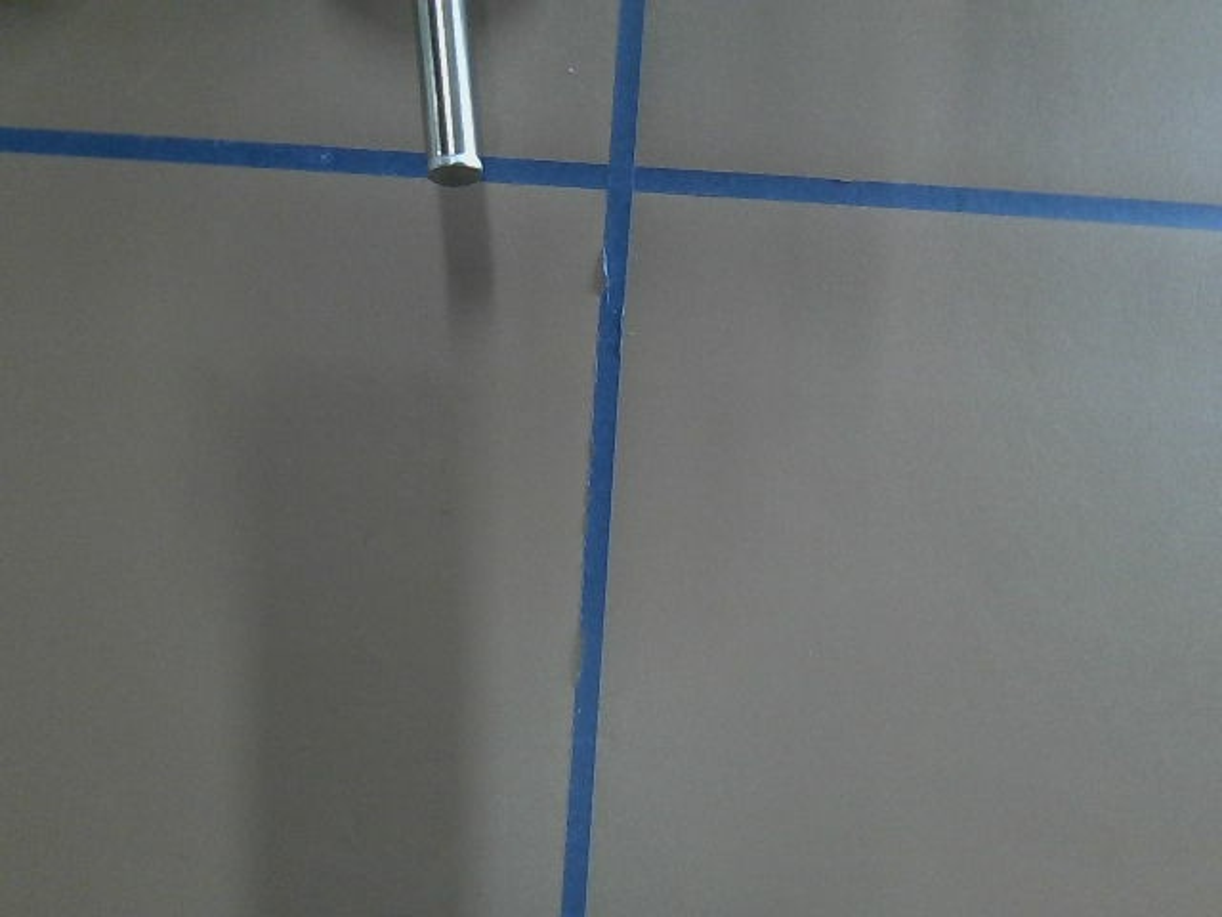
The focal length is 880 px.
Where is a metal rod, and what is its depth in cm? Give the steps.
Pixel: (455, 163)
Edges: (422, 94), (471, 90)
Size in the image = sqrt((471 - 422)^2 + (94 - 90)^2) = 49 px
Physical size: about 1.7 cm
Distance = focal length * physical size / size in the image = 880 * 1.7 / 49 = 30.5 cm
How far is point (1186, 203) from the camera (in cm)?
35.7
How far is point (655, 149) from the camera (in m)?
0.354
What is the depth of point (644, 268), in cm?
35.5
